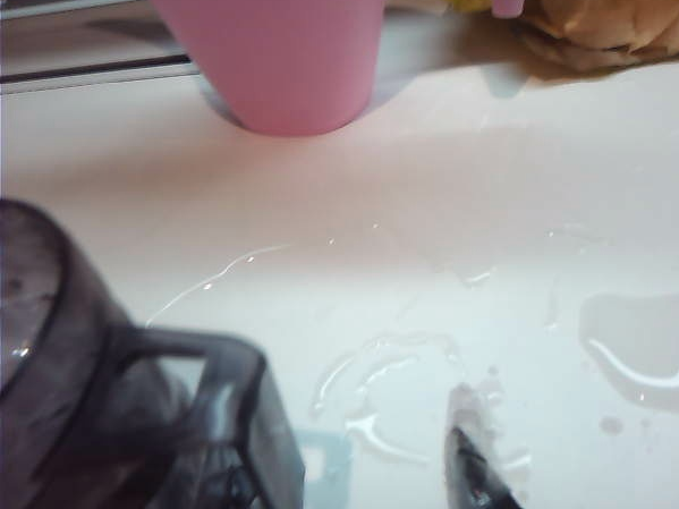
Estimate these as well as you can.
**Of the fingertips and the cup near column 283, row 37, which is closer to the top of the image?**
the cup near column 283, row 37

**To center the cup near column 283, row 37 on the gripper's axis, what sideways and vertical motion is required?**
left: 3.3 centimeters, up: 3.6 centimeters

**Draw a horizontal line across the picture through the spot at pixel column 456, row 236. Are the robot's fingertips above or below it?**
below

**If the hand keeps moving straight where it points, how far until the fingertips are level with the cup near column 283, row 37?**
approx. 18.0 centimeters

